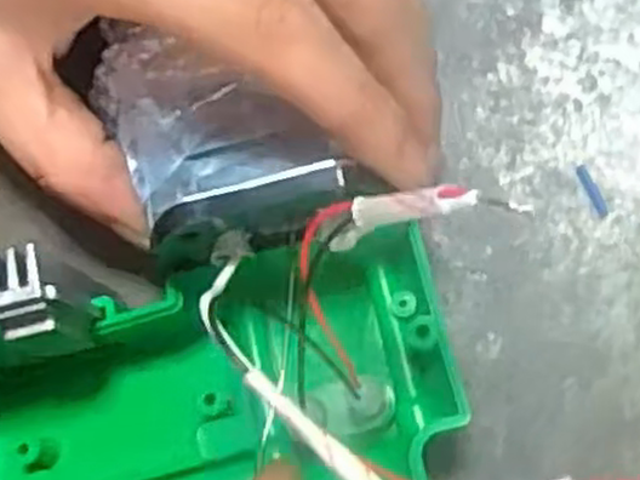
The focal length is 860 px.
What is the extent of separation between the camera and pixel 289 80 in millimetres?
172

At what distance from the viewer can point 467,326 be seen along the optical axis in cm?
21.5

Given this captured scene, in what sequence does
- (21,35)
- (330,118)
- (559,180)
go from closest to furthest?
(330,118) → (21,35) → (559,180)

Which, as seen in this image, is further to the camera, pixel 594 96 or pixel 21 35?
pixel 594 96

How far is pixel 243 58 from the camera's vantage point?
17.2 cm

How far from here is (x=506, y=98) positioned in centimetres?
22.7

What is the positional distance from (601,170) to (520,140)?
0.075 feet

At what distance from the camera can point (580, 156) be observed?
22.1 cm

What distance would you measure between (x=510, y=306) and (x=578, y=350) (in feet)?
0.067

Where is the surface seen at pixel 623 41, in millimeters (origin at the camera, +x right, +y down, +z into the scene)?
(82, -54, 225)

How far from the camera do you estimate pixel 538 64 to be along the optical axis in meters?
0.228

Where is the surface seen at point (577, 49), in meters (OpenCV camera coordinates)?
(0.070, -0.052, 0.227)

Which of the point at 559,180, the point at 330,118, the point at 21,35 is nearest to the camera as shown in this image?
the point at 330,118

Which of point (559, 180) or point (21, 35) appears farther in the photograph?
point (559, 180)

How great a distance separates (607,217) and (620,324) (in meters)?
0.028

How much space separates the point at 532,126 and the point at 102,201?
0.108m

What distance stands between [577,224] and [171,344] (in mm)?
107

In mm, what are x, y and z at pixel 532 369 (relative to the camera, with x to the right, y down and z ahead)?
(53, 32, 210)

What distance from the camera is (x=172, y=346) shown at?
0.732 ft

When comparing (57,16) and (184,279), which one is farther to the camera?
(184,279)

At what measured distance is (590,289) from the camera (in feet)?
0.695

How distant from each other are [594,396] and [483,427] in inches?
1.13

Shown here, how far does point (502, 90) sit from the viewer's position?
0.228 m
